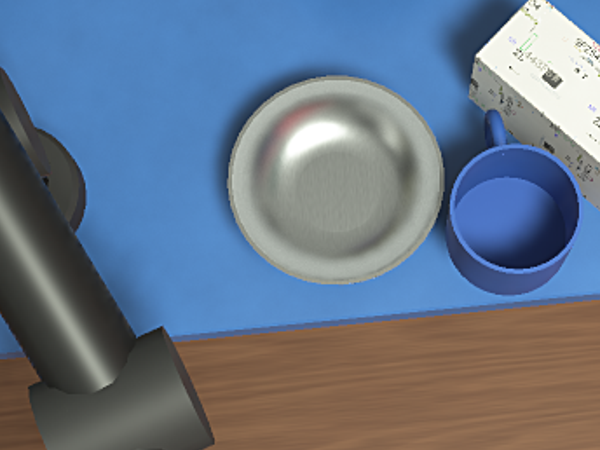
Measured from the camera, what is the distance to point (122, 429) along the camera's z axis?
2.718 ft

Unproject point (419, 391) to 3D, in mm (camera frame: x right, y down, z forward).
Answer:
(151, 211, 1865)

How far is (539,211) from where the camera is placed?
42.31 inches

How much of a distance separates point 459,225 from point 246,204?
0.512 feet

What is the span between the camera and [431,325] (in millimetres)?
1883

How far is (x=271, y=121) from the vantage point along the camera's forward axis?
1.08 m

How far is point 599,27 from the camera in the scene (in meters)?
1.11

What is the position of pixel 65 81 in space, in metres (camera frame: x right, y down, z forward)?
(-0.177, -0.109, 1.123)

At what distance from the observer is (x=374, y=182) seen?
3.566 ft

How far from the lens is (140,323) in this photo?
42.39 inches

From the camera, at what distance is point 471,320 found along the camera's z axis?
6.174 feet

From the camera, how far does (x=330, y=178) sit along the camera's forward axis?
1.09 m

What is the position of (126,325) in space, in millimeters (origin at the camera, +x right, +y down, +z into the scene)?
(-100, 58, 856)
